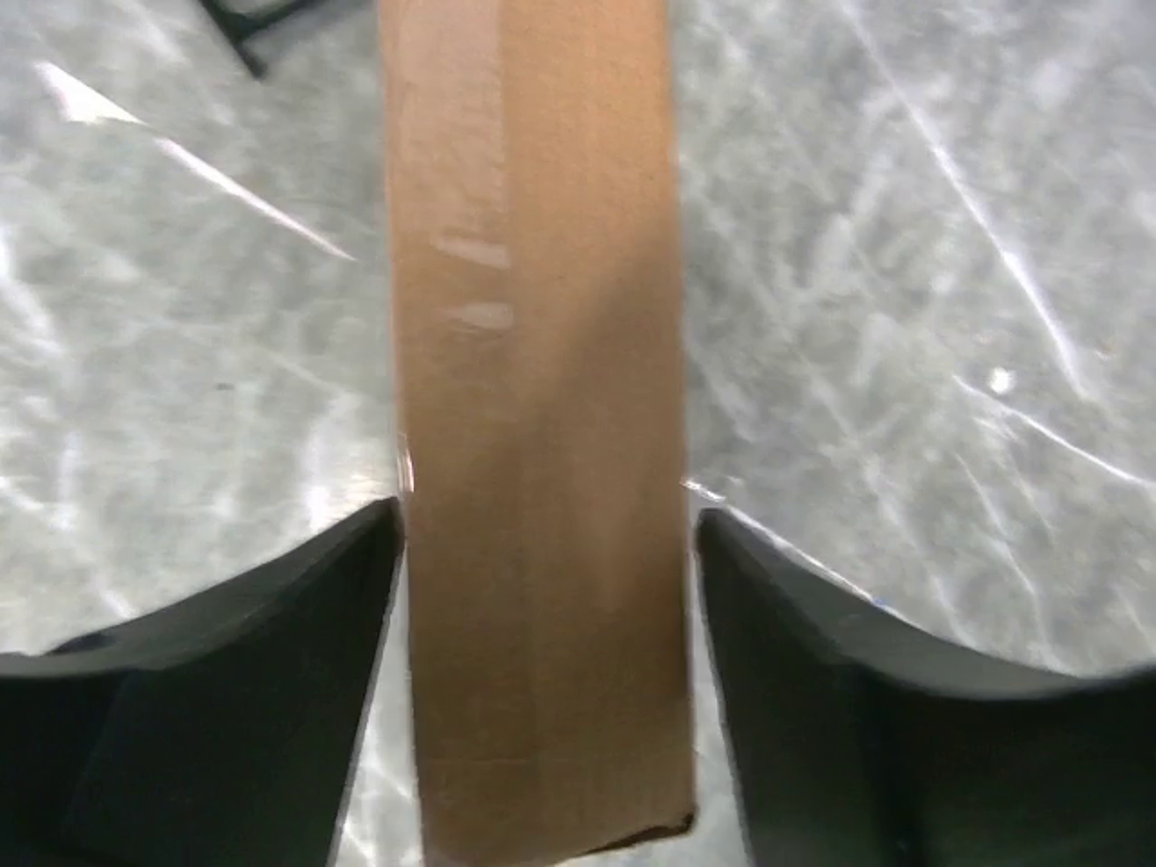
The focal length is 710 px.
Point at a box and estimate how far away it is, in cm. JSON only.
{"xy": [539, 416], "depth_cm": 12.1}
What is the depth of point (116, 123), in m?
0.201
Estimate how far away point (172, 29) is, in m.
0.202
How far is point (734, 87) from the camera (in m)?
0.221
